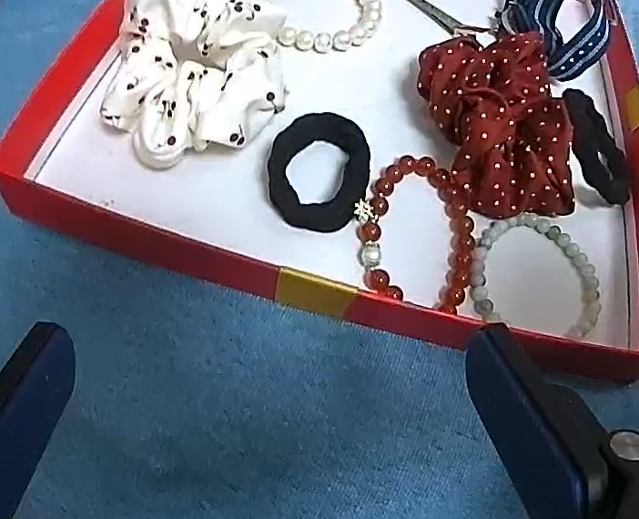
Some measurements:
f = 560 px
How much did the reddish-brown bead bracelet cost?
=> Can't tell from the photo
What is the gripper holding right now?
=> Nothing
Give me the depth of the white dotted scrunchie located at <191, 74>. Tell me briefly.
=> Somewhere near 202 mm.
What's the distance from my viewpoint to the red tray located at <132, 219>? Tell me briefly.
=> 178 mm or so.
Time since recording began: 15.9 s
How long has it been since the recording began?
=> 15.9 s
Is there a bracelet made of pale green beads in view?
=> Yes, a pale green beaded bracelet is in view.
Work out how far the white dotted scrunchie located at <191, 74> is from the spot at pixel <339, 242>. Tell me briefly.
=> Around 85 mm.
